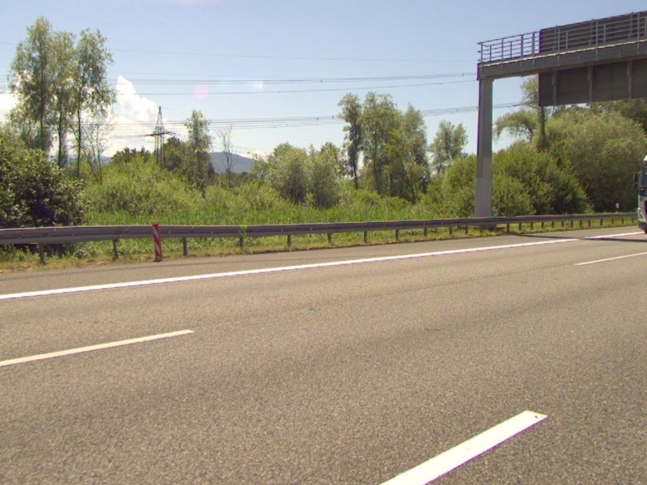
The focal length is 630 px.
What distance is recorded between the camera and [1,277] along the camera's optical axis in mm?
10963

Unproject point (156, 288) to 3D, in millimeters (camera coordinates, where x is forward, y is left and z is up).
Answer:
(10158, 2756, -745)

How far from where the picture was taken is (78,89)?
1500 inches

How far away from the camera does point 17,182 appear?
15.5 m

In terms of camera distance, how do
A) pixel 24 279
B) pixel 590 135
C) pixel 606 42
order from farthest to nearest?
1. pixel 590 135
2. pixel 606 42
3. pixel 24 279

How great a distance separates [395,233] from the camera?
26.6 metres

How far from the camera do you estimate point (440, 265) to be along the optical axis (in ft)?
48.0

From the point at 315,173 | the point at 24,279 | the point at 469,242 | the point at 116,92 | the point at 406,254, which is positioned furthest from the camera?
the point at 315,173

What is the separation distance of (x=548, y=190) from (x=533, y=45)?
18089 millimetres

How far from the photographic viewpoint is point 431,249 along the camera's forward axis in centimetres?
1898

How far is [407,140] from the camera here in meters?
79.5

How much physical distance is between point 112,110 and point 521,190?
26424 mm

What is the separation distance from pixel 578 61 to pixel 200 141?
43395 millimetres

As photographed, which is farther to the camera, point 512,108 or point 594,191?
point 512,108

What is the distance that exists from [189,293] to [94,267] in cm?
406

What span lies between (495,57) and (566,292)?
23118 mm

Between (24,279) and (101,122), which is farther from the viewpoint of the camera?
(101,122)

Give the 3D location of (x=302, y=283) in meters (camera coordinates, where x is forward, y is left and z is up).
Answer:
(11.16, 0.40, -0.68)

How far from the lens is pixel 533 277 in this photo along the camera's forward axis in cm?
1283

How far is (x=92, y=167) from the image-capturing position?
128ft

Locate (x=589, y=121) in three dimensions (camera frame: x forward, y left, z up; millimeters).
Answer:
(58956, -22403, 10209)

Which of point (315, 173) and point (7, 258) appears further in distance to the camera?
point (315, 173)

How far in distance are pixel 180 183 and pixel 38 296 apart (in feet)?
107
